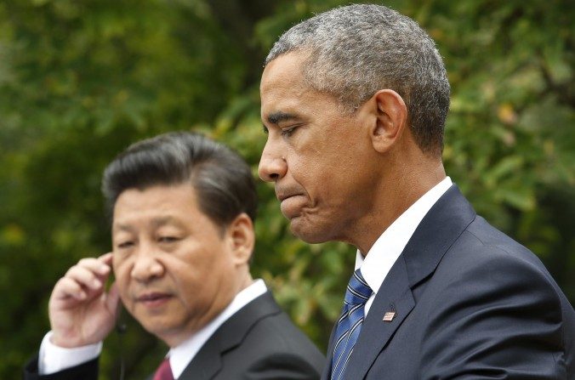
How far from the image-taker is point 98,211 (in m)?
13.8

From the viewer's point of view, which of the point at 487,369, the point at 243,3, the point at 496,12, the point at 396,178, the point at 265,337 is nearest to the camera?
the point at 487,369

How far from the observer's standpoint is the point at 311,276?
10109 mm

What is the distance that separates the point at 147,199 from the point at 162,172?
154 mm

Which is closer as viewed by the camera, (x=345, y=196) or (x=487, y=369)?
(x=487, y=369)

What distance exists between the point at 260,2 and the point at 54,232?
2578 mm

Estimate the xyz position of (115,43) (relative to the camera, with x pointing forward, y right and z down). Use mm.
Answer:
(13141, -1155, -981)

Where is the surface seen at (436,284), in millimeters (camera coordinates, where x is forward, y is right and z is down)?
(3980, 303, 192)

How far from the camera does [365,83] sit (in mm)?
4273

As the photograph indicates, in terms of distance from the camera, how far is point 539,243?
13125 millimetres

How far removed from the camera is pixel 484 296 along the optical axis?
12.2 ft

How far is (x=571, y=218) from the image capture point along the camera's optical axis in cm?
1850

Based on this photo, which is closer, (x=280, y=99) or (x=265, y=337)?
(x=280, y=99)

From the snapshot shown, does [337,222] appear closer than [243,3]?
Yes

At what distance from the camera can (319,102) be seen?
4312 millimetres

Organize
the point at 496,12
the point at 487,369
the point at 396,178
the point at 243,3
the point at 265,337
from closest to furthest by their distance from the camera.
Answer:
the point at 487,369 < the point at 396,178 < the point at 265,337 < the point at 496,12 < the point at 243,3

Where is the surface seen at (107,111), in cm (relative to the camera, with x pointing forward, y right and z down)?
(1095, -101, -44)

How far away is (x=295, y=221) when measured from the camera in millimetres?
4437

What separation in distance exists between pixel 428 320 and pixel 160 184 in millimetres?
3338

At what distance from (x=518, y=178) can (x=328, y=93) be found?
4.93 m

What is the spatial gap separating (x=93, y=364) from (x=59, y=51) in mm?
4339

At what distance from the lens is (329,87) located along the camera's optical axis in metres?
4.30

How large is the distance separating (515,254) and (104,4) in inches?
320
